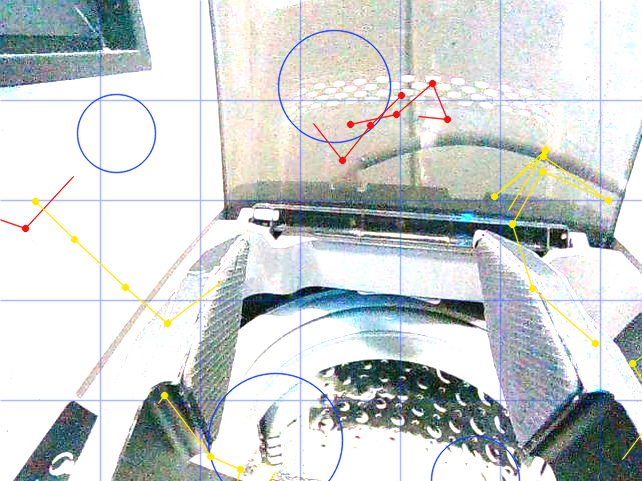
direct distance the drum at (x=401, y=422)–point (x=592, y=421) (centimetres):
64.6
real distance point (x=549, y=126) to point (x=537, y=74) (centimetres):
5.1
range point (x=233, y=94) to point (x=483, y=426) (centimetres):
54.6
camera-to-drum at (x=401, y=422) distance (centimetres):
64.5
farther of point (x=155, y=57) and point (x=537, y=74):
point (x=155, y=57)
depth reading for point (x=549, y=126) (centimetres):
38.8
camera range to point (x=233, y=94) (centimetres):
42.2
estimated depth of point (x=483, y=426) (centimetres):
56.8
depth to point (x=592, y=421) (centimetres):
6.5
